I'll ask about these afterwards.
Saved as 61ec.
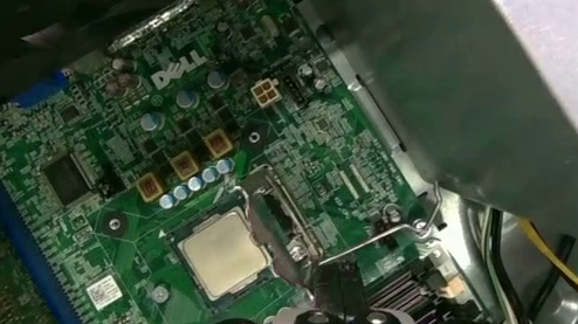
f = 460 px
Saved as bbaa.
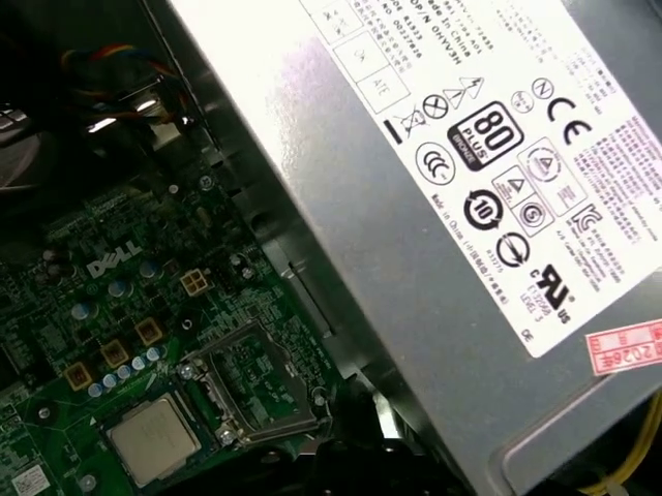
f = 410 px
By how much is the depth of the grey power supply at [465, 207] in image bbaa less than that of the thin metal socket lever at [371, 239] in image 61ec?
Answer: 14.6 cm
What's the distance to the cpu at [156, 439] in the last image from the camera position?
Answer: 18.6 cm
